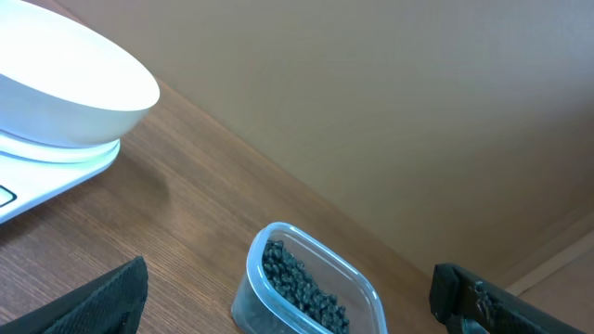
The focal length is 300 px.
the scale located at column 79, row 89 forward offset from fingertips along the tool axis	27.0 centimetres
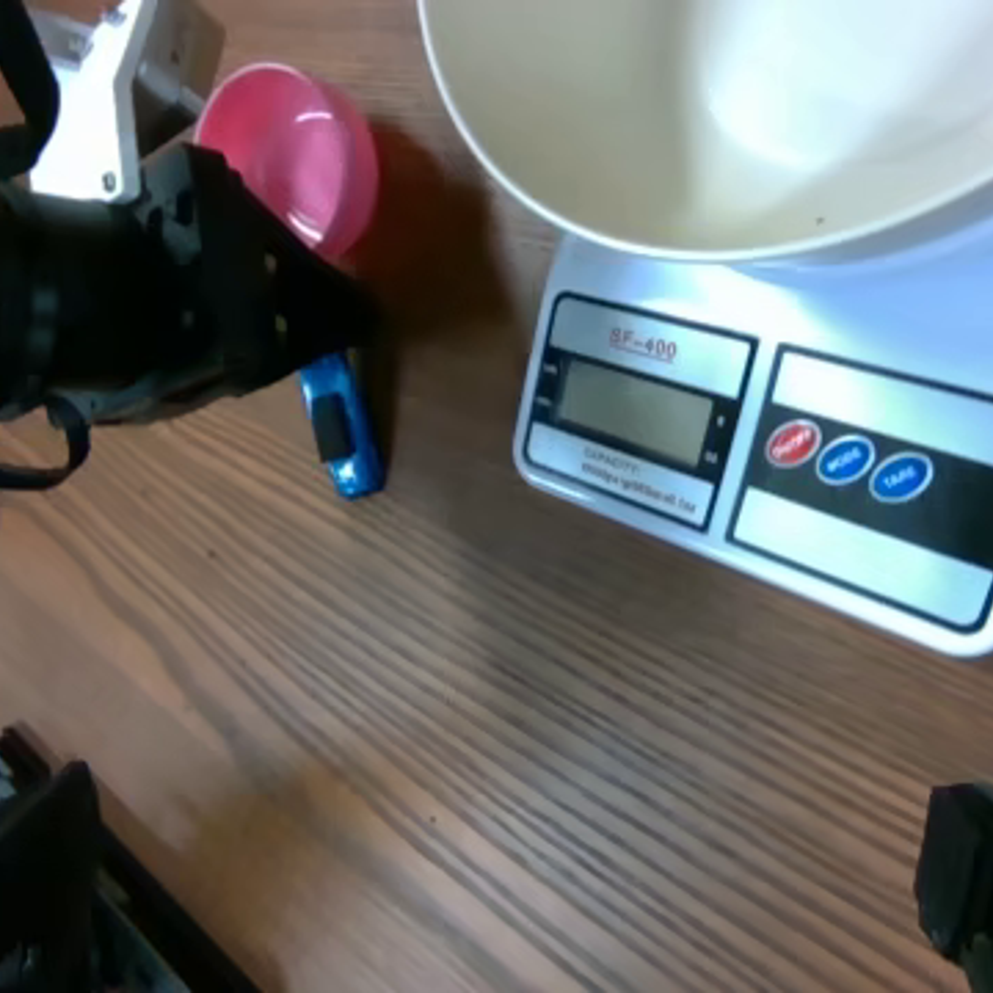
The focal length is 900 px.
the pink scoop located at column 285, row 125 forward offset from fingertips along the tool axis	29.5 centimetres
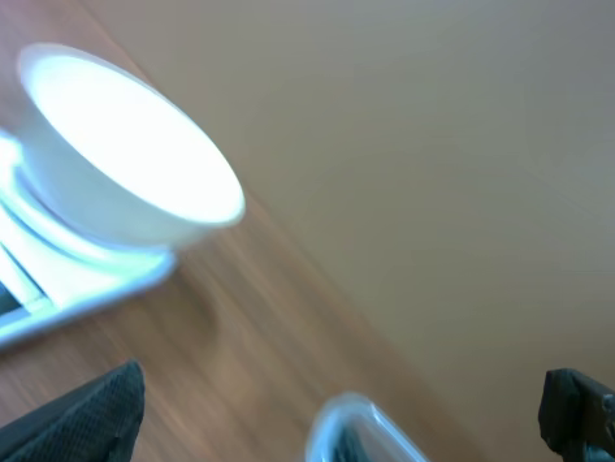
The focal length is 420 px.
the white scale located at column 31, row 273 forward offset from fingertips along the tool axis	15.1 centimetres
